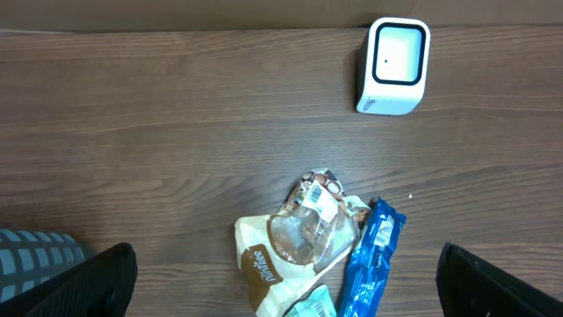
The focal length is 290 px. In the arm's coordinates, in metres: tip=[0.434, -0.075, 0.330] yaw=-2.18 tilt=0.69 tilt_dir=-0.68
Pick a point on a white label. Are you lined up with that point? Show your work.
White label: at (319, 201)
Where the gripper would land, going straight down: (268, 235)
Error right in the picture ≈ 0.071 m
Error up in the picture ≈ 0.047 m
Picture right, in the arm's axes = (cos(yaw), sin(yaw)) = (cos(-2.18), sin(-2.18)) = (-0.572, -0.820)
Picture up, in the arm's axes = (-sin(yaw), cos(yaw)) = (0.820, -0.572)
Move = error right * picture right + error up * picture up = 0.071 * (-0.572, -0.820) + 0.047 * (0.820, -0.572) = (-0.002, -0.085) m
New position = tip + move = (0.434, -0.075) + (-0.002, -0.085) = (0.432, -0.160) m
Length of the move = sqrt((-0.002)^2 + (-0.085)^2) = 0.085 m
Lined up (within 0.02 m)? 0.085 >= 0.02, so no
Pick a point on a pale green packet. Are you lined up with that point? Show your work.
Pale green packet: at (315, 303)
Where the gripper would land, going straight down: (268, 235)
Error right in the picture ≈ 0.067 m
Error up in the picture ≈ -0.090 m
Picture right, in the arm's axes = (cos(yaw), sin(yaw)) = (cos(-2.18), sin(-2.18)) = (-0.572, -0.820)
Picture up, in the arm's axes = (-sin(yaw), cos(yaw)) = (0.820, -0.572)
Move = error right * picture right + error up * picture up = 0.067 * (-0.572, -0.820) + (-0.090) * (0.820, -0.572) = (-0.112, -0.003) m
New position = tip + move = (0.434, -0.075) + (-0.112, -0.003) = (0.322, -0.078) m
Length of the move = sqrt((-0.112)^2 + (-0.003)^2) = 0.112 m
Lined up (within 0.02 m)? 0.112 >= 0.02, so no
